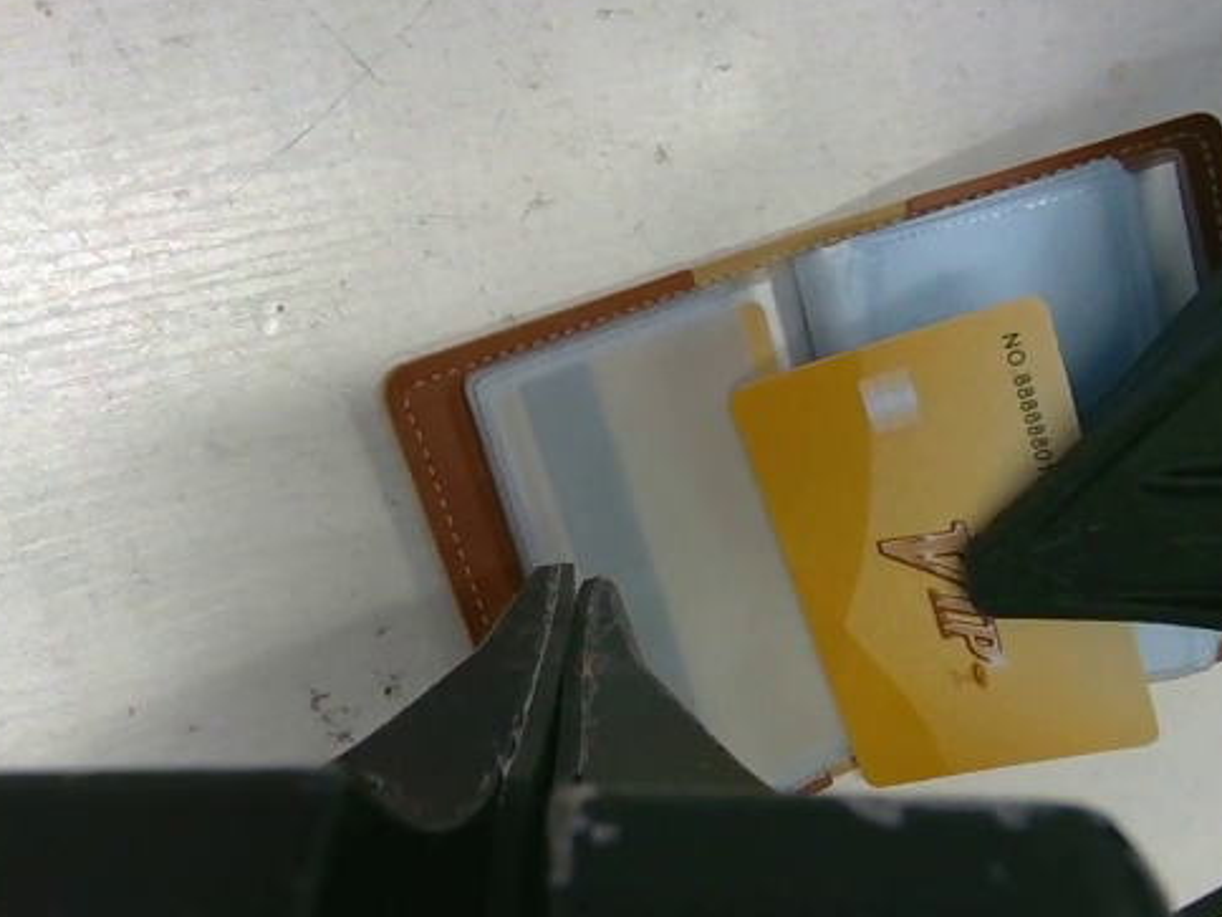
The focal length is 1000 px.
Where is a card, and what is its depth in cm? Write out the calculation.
Position in the image: (892, 448)
Endpoints: (886, 341), (1000, 763)
Size in pixels = √((1000 - 886)² + (763 - 341)²) = 437 px
Real size ≈ 8.0 cm
Distance from the camera = focal length × real size / size in pixels = 1000 × 8.0 / 437 = 18.3 cm
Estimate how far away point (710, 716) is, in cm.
17.9
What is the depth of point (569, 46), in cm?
16.5
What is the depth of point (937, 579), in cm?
17.4
